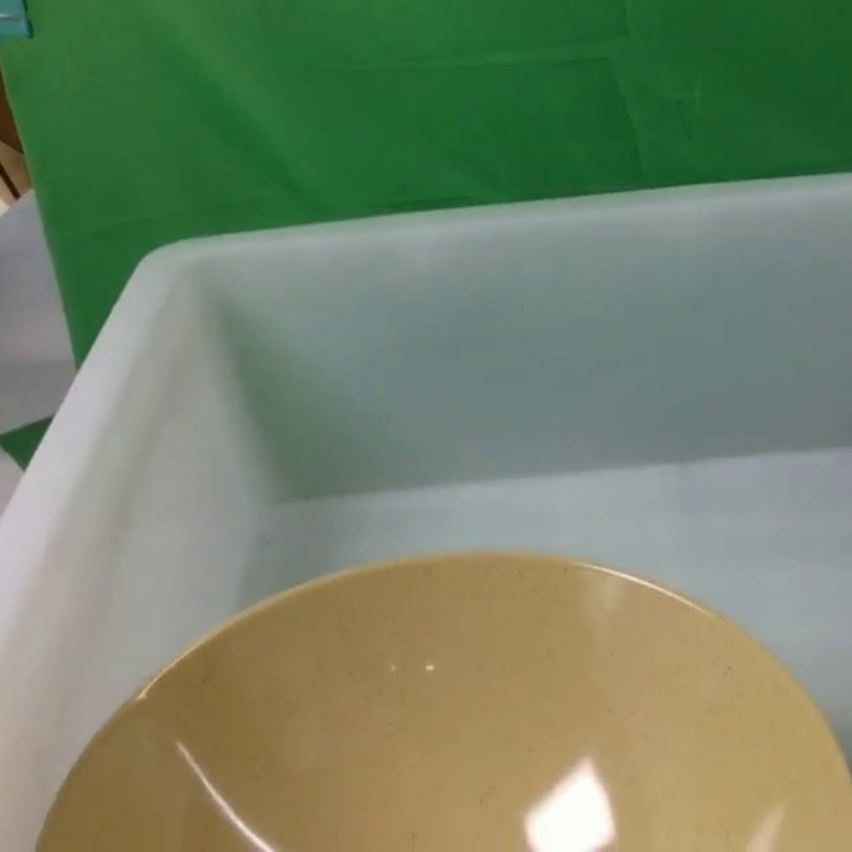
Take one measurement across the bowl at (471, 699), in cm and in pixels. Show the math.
Actual span ≈ 20.6 cm
Edges: (126, 703), (812, 703)
Span in the image = 812 − 126 = 686 px
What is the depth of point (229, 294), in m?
0.60
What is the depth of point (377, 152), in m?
0.62
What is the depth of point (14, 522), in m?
0.41
